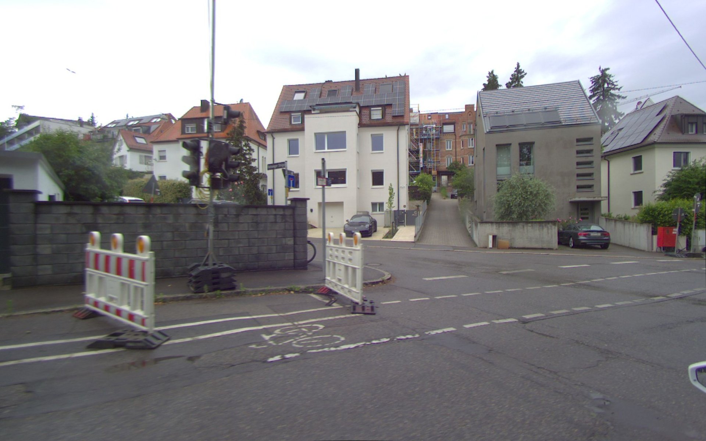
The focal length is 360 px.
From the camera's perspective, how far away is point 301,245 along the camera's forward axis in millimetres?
10251

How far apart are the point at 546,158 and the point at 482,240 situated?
1092 centimetres

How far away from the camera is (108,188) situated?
14814 millimetres

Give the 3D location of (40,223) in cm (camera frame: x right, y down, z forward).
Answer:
(-643, 2, 740)

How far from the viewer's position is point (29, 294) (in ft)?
21.7

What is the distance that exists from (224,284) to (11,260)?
13.6ft

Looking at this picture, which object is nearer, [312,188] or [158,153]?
[312,188]

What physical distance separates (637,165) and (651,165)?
3.81 feet

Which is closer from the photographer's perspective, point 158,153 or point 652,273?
point 652,273

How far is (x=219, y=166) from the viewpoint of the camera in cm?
733

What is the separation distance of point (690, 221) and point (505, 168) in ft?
37.6

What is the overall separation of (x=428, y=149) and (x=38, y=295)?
209 ft

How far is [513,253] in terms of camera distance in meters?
15.8

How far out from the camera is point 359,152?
31.9m

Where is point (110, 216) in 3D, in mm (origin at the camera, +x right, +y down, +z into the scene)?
(-5403, -136, 7982)

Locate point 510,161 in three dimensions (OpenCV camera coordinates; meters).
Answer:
(11.86, -4.53, 27.76)

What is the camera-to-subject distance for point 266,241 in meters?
9.80

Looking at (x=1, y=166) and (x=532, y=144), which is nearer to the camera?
(x=1, y=166)

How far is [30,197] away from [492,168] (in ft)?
89.1

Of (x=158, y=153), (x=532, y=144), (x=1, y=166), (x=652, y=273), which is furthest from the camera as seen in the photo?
(x=158, y=153)

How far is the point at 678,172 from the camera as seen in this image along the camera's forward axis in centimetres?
2750

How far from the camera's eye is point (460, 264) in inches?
495

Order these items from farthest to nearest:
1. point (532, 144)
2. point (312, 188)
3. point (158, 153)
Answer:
point (158, 153)
point (312, 188)
point (532, 144)
